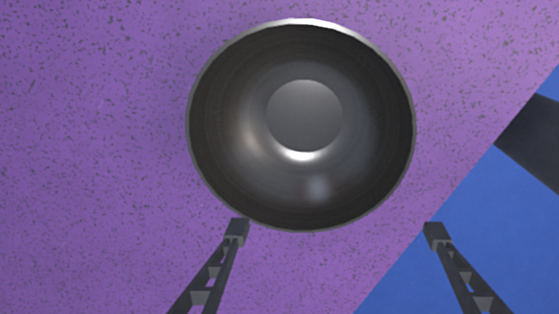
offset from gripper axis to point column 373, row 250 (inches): right: 2.1 and down: 6.2
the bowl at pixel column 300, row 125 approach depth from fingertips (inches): 5.7
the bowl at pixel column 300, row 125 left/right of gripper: left
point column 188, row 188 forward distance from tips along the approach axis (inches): 5.8
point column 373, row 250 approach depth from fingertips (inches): 5.9
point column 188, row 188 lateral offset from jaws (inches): left: 5.9
